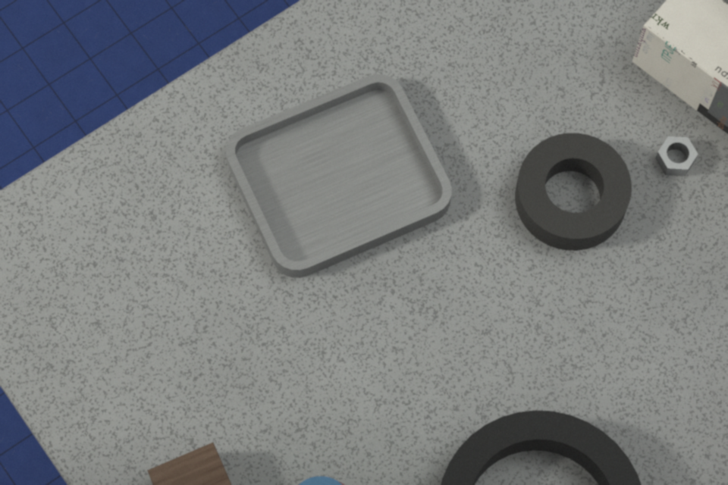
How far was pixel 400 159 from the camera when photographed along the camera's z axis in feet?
3.650

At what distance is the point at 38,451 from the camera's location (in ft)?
6.232

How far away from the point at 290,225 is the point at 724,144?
24.7 centimetres

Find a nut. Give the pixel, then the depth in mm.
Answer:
(681,146), 1114 mm

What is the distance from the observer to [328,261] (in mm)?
1086

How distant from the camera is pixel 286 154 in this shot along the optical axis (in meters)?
1.113

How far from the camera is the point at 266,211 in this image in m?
1.101

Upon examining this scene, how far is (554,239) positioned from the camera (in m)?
1.087

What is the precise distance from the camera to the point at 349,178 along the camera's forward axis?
1.108 meters

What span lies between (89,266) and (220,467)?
0.465ft

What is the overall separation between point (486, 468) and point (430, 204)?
15.1 centimetres

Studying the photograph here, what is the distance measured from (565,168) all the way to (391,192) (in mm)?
97

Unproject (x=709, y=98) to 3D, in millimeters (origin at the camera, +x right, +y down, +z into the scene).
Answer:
(190, -80, 1104)

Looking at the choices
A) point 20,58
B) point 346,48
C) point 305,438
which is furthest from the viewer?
point 20,58

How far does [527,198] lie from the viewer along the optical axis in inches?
42.84

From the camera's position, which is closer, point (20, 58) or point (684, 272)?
point (684, 272)

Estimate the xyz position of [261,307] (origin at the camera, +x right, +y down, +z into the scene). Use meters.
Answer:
(-0.056, 0.035, 1.086)

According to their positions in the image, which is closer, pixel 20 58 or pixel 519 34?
pixel 519 34
